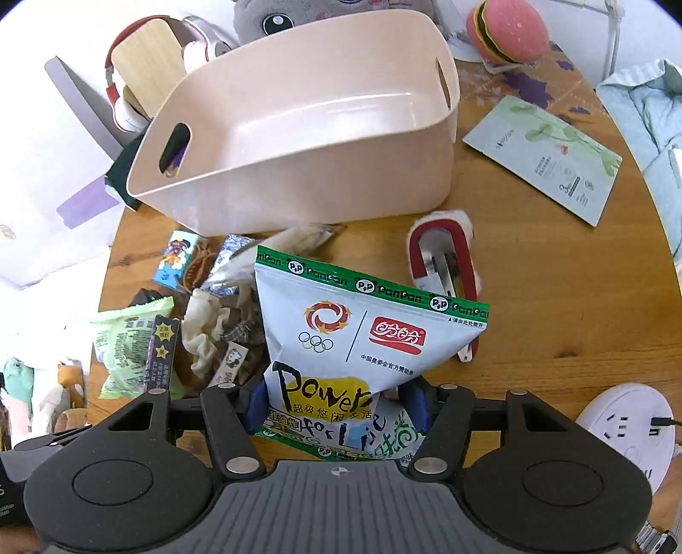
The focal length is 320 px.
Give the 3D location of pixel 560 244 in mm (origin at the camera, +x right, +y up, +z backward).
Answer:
(174, 43, -214)

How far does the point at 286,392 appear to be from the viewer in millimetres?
106

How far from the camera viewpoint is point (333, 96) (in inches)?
13.12

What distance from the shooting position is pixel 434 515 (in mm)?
43

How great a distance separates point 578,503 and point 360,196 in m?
0.224

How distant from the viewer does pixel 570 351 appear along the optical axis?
191 mm

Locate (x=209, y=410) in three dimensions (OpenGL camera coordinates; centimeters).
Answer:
(-3.7, -3.1, -7.6)

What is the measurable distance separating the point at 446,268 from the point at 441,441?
171 millimetres

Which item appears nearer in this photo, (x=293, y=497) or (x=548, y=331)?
(x=293, y=497)

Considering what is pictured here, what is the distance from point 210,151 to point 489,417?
0.404 m

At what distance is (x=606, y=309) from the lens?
189mm

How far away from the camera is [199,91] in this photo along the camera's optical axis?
31.3 cm

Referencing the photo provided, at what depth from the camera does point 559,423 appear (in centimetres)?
6.5

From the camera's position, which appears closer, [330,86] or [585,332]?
[585,332]

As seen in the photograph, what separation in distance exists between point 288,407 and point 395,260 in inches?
6.48

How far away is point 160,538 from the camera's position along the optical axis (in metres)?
0.032

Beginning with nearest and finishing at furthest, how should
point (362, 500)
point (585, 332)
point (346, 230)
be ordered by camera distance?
point (362, 500) < point (585, 332) < point (346, 230)

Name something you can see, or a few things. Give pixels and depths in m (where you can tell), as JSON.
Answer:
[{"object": "pink bin", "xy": [299, 128], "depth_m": 0.338}, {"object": "snack bag", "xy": [362, 341]}]
